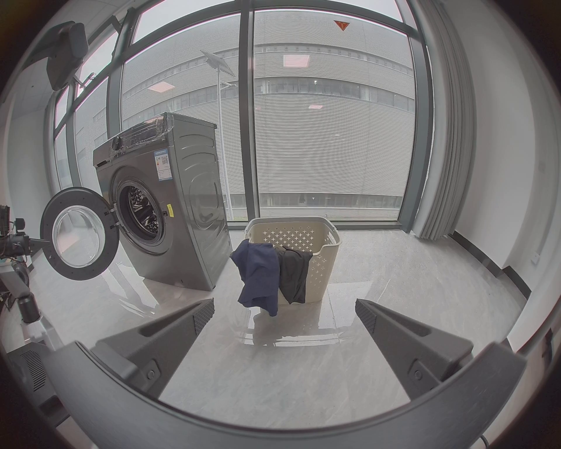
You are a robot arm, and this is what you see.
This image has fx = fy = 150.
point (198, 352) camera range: 0.446 m
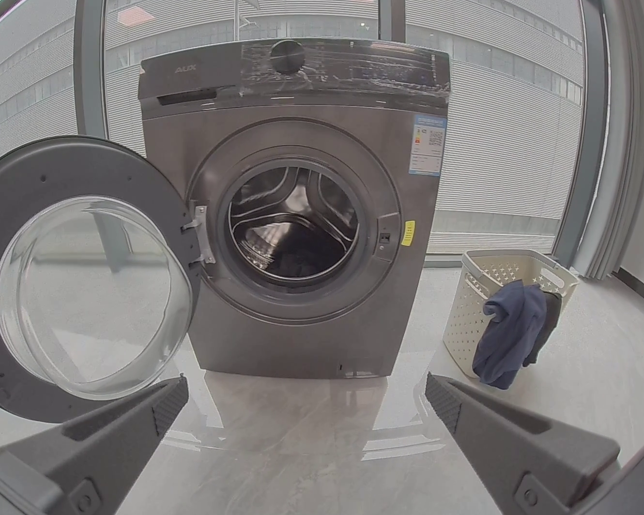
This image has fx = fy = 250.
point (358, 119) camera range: 0.404 m
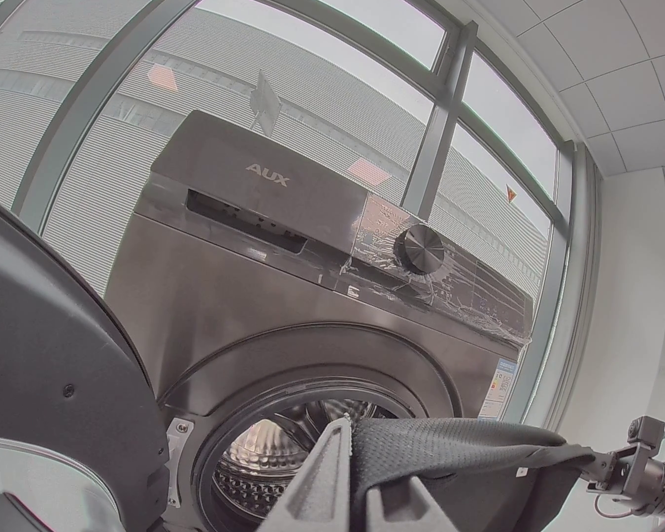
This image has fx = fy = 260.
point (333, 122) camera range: 1.123 m
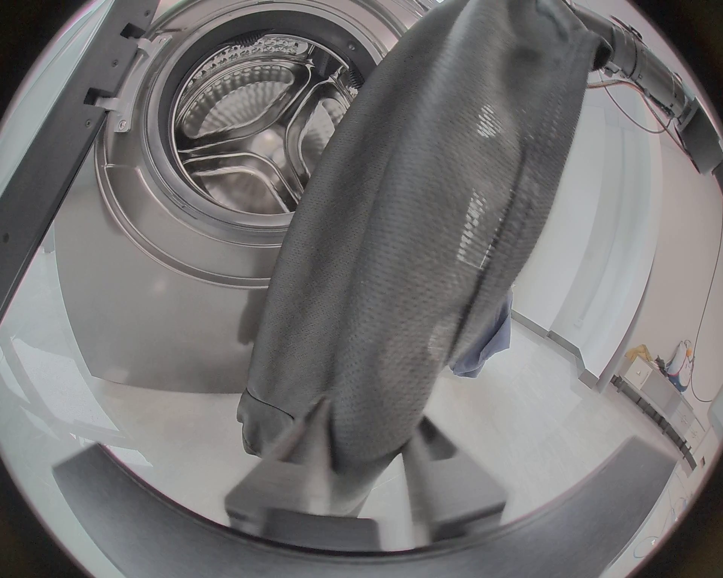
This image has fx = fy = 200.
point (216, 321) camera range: 0.227 m
